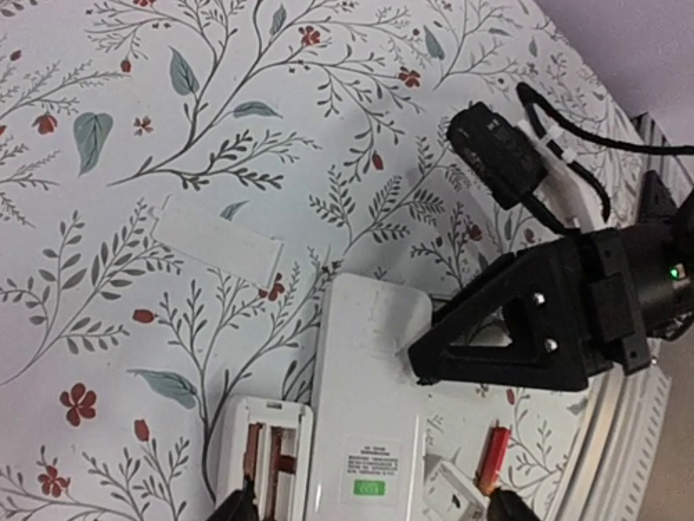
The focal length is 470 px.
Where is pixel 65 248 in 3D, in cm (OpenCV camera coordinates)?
(-12.4, -0.6, 18.3)

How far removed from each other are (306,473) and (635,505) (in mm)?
321

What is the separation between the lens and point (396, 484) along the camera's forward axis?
0.652ft

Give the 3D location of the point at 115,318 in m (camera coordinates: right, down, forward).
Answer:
(-0.100, 0.024, 0.187)

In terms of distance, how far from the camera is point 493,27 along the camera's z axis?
38.3 centimetres

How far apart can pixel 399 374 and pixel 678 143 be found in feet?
1.94

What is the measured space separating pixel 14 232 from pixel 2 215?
0.034ft

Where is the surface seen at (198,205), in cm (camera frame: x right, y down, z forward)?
(-7.1, -2.6, 21.8)

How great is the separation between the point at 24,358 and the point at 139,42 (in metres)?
0.17

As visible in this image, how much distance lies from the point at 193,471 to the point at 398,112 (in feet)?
0.78

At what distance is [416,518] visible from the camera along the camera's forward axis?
0.20 metres

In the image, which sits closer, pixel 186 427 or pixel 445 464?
pixel 186 427

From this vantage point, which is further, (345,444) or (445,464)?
(445,464)

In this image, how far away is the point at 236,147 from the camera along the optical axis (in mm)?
234

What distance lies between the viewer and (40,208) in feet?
0.59

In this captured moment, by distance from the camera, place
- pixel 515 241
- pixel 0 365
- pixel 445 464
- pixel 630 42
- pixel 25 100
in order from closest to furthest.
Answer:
pixel 0 365, pixel 25 100, pixel 445 464, pixel 515 241, pixel 630 42

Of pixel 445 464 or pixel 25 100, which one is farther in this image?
pixel 445 464

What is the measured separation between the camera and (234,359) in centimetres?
20.8

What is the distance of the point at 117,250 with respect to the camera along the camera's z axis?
0.19 meters

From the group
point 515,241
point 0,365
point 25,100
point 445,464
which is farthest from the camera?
point 515,241

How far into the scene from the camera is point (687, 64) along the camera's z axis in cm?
44.5

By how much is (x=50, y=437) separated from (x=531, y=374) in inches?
8.11

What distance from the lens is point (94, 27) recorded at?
21.1cm
